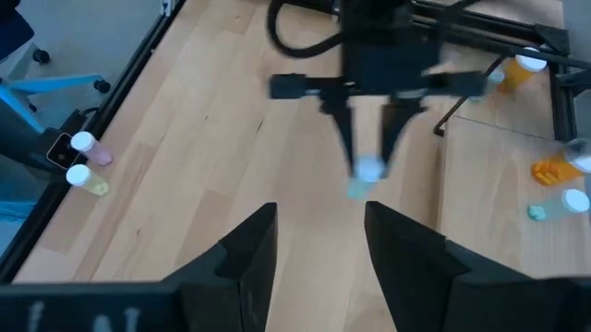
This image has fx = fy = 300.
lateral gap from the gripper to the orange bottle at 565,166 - Right: 13 in
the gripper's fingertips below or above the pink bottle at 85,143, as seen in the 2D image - Below
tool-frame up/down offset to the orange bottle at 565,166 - Down: 3 in
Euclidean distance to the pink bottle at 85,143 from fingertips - 16 in
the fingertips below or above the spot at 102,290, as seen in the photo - Above
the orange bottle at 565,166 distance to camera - 15 in
